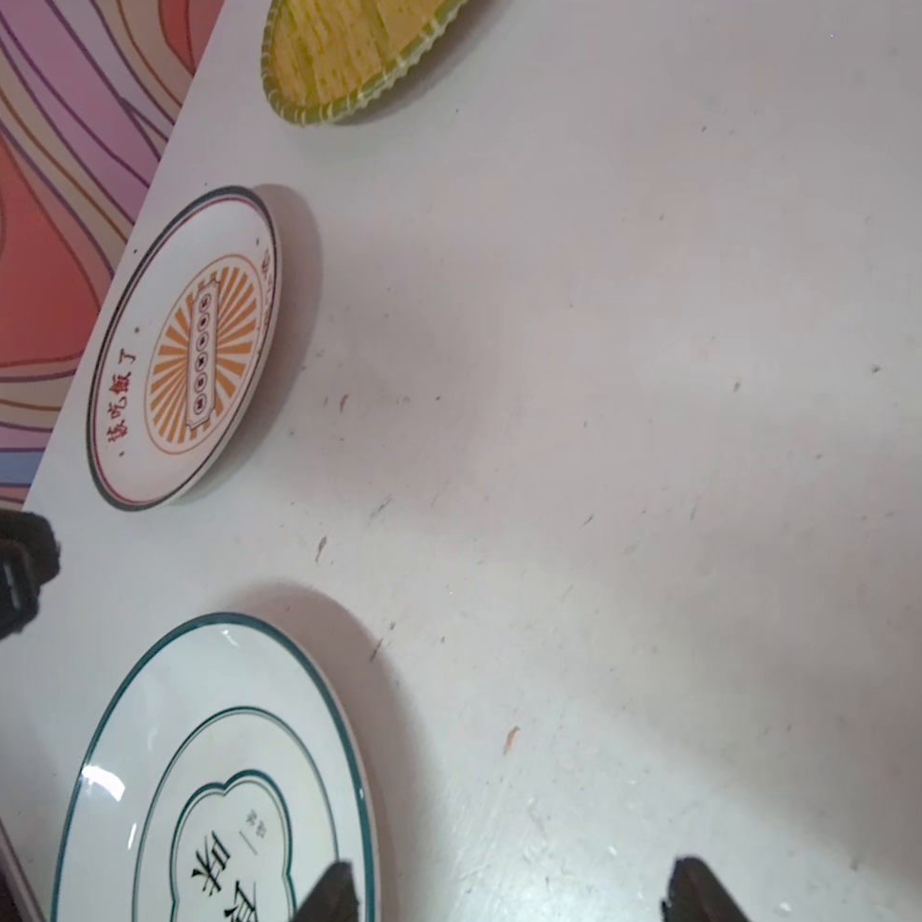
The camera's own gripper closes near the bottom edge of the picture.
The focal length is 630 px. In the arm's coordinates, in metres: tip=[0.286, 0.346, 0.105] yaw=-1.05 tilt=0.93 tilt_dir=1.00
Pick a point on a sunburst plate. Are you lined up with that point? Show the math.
Sunburst plate: at (183, 355)
Spot straight below the gripper: (708, 846)
Gap right in the picture: about -0.279 m
Gap up in the picture: about 0.228 m
Picture right, in the arm's axes = (cos(yaw), sin(yaw)) = (cos(-1.05), sin(-1.05)) = (0.498, -0.867)
Picture up, in the arm's axes = (-sin(yaw), cos(yaw)) = (0.867, 0.498)
Move = gap right * picture right + gap up * picture up = -0.279 * (0.498, -0.867) + 0.228 * (0.867, 0.498) = (0.059, 0.355) m
New position = tip + move = (0.286, 0.346) + (0.059, 0.355) = (0.345, 0.701) m
Length of the move = sqrt(0.059^2 + 0.355^2) = 0.360 m
Lined up (within 0.02 m)? 0.360 >= 0.02, so no
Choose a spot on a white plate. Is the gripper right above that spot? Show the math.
White plate: at (212, 853)
Spot straight below the gripper: (708, 846)
Gap right in the picture: about -0.211 m
Gap up in the picture: about -0.015 m
Picture right, in the arm's axes = (cos(yaw), sin(yaw)) = (cos(-1.05), sin(-1.05)) = (0.498, -0.867)
Picture up, in the arm's axes = (-sin(yaw), cos(yaw)) = (0.867, 0.498)
Move = gap right * picture right + gap up * picture up = -0.211 * (0.498, -0.867) + (-0.015) * (0.867, 0.498) = (-0.118, 0.175) m
New position = tip + move = (0.286, 0.346) + (-0.118, 0.175) = (0.168, 0.521) m
Length of the move = sqrt((-0.118)^2 + 0.175^2) = 0.211 m
Lined up (within 0.02 m)? 0.211 >= 0.02, so no
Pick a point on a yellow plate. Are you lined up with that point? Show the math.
Yellow plate: at (362, 39)
Spot straight below the gripper: (708, 846)
Gap right in the picture: about -0.139 m
Gap up in the picture: about 0.352 m
Picture right, in the arm's axes = (cos(yaw), sin(yaw)) = (cos(-1.05), sin(-1.05)) = (0.498, -0.867)
Picture up, in the arm's axes = (-sin(yaw), cos(yaw)) = (0.867, 0.498)
Move = gap right * picture right + gap up * picture up = -0.139 * (0.498, -0.867) + 0.352 * (0.867, 0.498) = (0.236, 0.296) m
New position = tip + move = (0.286, 0.346) + (0.236, 0.296) = (0.522, 0.642) m
Length of the move = sqrt(0.236^2 + 0.296^2) = 0.379 m
Lined up (within 0.02 m)? 0.379 >= 0.02, so no
